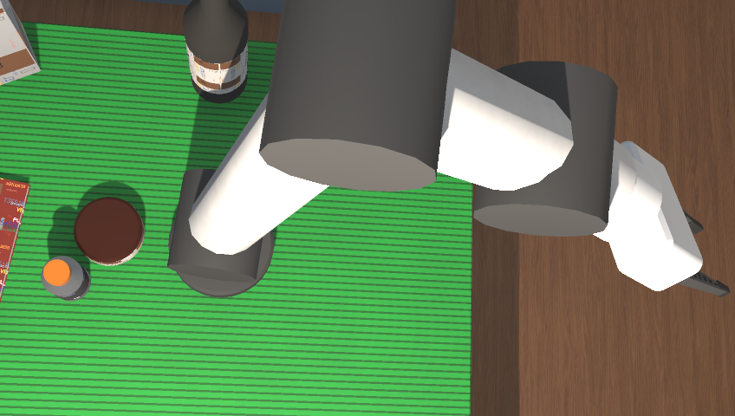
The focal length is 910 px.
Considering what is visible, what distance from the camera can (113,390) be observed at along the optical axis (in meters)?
1.141

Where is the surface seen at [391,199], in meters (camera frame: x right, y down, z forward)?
(0.033, -0.011, 1.241)

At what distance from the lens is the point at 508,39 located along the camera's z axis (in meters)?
2.060

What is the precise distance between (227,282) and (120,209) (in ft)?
0.541

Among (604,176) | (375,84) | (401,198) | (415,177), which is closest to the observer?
(375,84)

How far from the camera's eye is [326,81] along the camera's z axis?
479mm

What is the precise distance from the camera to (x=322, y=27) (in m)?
0.488

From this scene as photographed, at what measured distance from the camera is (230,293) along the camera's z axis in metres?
1.154

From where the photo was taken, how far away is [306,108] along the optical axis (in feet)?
1.571

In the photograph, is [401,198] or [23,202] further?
[401,198]

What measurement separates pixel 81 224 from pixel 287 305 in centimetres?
28.0

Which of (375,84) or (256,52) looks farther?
(256,52)

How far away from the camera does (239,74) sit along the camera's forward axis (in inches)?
45.67

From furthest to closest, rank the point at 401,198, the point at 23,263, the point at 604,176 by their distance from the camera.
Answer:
the point at 401,198 → the point at 23,263 → the point at 604,176

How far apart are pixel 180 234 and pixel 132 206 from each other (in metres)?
0.170

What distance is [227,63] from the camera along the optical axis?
3.599ft

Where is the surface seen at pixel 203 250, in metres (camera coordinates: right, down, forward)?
(-0.181, 0.047, 0.999)

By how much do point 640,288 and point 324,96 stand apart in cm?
164.3

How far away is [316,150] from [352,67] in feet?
0.162

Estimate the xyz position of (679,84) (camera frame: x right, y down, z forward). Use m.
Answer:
(0.721, -0.285, 2.096)

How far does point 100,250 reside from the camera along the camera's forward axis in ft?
3.738

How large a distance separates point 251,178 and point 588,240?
1420 millimetres

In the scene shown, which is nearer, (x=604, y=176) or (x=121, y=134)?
(x=604, y=176)
